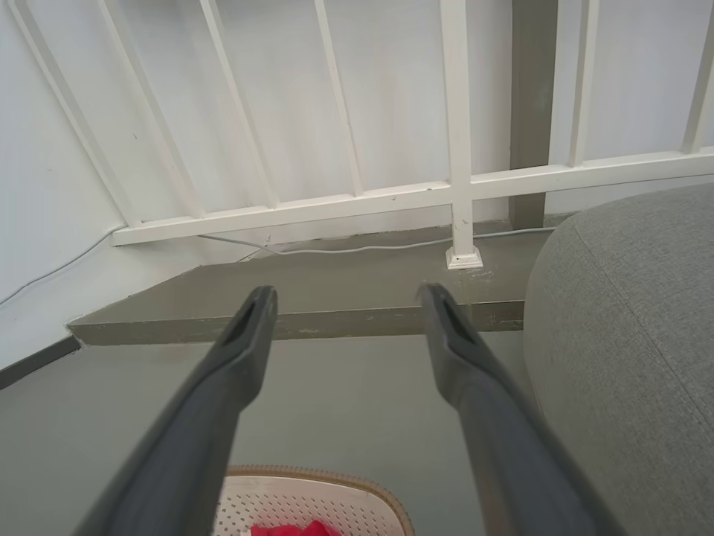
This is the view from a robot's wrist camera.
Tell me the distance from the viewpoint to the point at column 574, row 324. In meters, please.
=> The depth is 0.351 m.
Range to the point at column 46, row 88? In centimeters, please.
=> Roughly 71.0 cm.
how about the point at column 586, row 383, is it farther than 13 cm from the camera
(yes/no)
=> Yes.
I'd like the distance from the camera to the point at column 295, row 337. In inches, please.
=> The point at column 295, row 337 sits about 31.6 in away.
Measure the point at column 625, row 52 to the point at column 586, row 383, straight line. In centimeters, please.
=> approx 75.9 cm
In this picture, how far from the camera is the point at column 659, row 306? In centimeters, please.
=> Roughly 28.2 cm.
